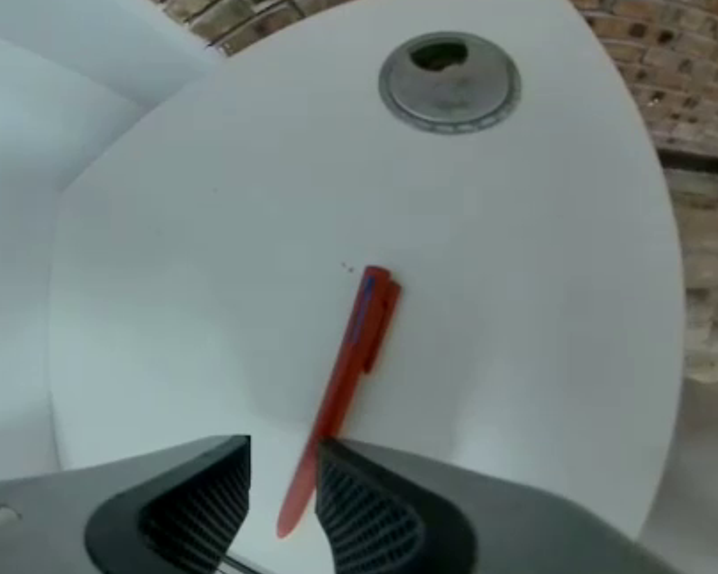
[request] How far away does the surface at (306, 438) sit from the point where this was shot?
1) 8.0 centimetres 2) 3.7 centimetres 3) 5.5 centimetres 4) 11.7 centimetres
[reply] 4
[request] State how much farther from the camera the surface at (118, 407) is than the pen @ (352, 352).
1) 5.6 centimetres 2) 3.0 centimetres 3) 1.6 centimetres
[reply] 1
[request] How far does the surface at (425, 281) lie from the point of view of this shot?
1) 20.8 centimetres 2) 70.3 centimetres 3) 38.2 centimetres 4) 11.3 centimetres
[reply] 4
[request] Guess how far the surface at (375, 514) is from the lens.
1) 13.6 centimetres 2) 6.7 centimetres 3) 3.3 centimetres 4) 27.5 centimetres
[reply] 2
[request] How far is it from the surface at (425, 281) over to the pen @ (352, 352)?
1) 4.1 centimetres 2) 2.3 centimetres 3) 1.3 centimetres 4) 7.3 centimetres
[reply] 1
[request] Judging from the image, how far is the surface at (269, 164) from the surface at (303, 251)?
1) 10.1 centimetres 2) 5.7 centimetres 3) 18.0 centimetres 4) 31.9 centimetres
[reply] 2
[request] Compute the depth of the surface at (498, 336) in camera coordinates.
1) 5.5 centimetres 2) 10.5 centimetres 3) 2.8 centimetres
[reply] 2
